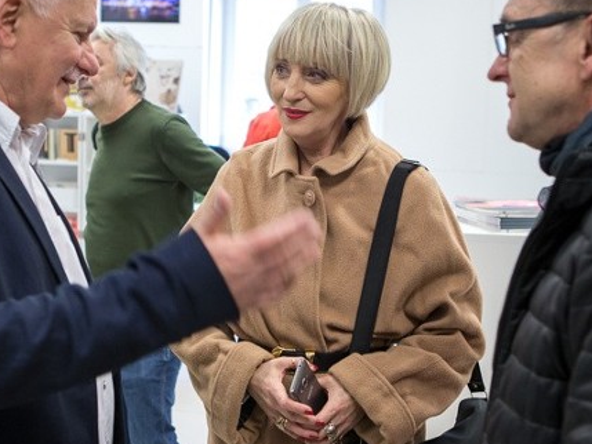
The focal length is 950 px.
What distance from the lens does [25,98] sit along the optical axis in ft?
4.49

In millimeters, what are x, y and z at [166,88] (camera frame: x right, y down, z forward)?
(-1051, -1078, 7655)

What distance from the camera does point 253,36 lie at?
9.00 m

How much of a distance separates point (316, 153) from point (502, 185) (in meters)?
6.58

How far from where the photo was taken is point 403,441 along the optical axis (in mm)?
1781

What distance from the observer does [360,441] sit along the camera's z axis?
1840 mm

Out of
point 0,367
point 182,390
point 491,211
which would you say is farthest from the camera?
point 182,390

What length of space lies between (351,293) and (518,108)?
0.65 metres

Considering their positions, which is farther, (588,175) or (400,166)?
(400,166)

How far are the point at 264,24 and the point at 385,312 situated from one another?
7.45 m

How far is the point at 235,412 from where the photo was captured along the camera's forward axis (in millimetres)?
1806

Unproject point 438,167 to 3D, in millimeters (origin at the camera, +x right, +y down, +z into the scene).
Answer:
(1222, -471, 8305)

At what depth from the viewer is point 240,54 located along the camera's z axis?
9.05 m

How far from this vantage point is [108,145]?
310 cm

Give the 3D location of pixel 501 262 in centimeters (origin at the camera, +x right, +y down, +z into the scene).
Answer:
(56, 11, 265)

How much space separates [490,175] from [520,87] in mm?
7160

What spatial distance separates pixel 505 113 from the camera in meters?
8.06

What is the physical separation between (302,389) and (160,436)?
1390 millimetres

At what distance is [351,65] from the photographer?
192 cm

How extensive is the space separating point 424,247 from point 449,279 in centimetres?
8

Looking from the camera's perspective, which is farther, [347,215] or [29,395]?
[347,215]

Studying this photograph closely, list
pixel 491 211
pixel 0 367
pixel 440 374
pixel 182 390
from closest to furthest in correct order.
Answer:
pixel 0 367 < pixel 440 374 < pixel 491 211 < pixel 182 390

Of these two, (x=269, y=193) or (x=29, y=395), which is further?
(x=269, y=193)
